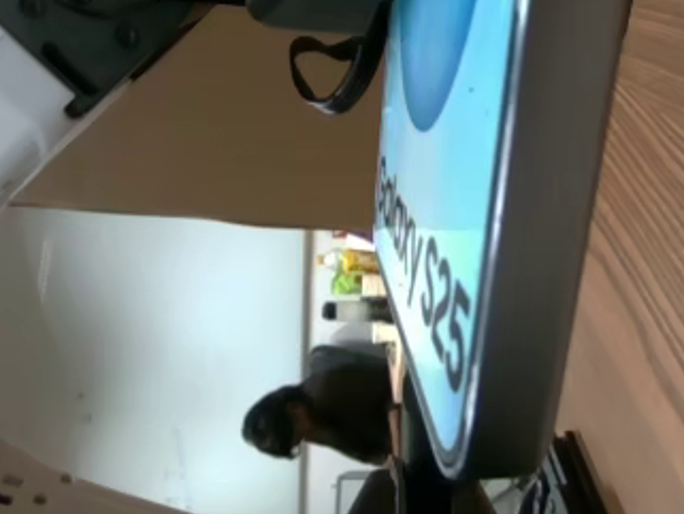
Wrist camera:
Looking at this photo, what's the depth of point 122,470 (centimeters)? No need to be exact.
334 centimeters, roughly.
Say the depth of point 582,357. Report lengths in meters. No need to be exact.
Looks like 0.46 meters.
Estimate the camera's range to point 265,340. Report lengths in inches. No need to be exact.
Approximately 118 inches.
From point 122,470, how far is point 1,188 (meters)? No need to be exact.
About 3.39 meters, straight-line.
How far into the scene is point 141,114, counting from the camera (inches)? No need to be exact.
I'd estimate 32 inches.
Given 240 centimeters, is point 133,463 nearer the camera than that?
no
